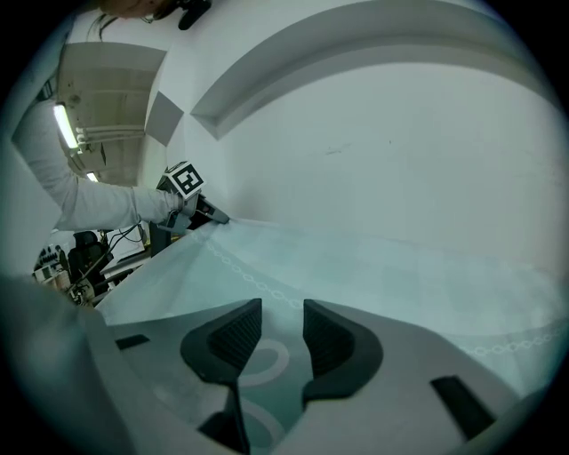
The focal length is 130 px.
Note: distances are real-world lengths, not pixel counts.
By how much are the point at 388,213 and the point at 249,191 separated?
55.9 cm

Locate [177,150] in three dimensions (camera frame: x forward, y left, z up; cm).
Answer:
(56.0, 58.8, 44.2)

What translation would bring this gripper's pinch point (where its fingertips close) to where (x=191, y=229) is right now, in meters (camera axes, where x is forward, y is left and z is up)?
(0.222, 0.248, 0.056)

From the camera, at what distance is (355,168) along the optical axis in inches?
14.13

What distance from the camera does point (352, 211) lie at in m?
0.40

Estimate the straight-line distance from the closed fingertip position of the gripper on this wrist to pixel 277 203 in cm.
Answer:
46.3

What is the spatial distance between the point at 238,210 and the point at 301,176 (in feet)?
1.25

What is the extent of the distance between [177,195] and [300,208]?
0.39m

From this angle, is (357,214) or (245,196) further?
(245,196)

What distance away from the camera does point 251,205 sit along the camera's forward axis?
0.62 meters

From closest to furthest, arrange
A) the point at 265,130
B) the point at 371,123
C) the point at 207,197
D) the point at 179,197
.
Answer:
the point at 179,197 < the point at 371,123 < the point at 265,130 < the point at 207,197

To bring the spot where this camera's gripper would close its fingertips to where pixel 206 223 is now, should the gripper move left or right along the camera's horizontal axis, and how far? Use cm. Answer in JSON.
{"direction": "left", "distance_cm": 20.4}

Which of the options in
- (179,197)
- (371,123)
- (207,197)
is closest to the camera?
(179,197)

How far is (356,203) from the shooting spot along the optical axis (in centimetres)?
38.7

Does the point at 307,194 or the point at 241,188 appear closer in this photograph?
the point at 307,194

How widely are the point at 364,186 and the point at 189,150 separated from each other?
76.2 cm

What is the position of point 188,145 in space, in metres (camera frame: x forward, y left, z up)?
(0.508, 0.468, 0.417)

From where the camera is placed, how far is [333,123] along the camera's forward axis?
1.136ft

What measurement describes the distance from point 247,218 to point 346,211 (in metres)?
0.46

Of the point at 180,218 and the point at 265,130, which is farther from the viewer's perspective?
the point at 265,130

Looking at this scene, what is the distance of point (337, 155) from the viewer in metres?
0.37

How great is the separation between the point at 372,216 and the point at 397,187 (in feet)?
0.38

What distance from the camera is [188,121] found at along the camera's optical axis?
48.4cm

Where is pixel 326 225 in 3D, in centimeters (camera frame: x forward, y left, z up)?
(45.6, -14.9, 1.9)

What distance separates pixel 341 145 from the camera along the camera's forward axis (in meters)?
0.36

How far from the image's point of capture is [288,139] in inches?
17.34
